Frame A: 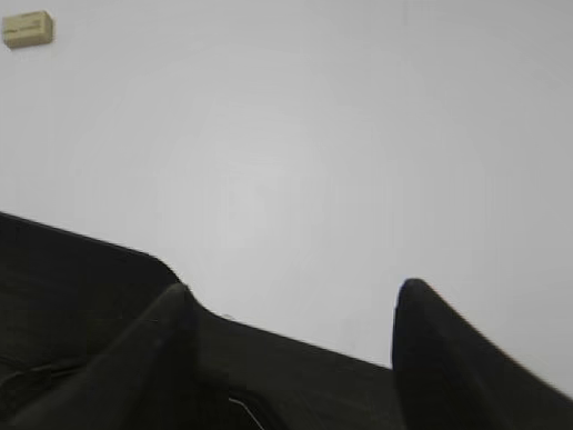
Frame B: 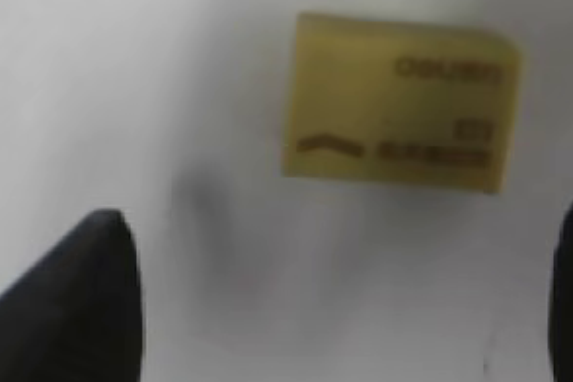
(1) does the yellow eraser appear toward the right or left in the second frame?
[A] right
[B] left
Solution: A
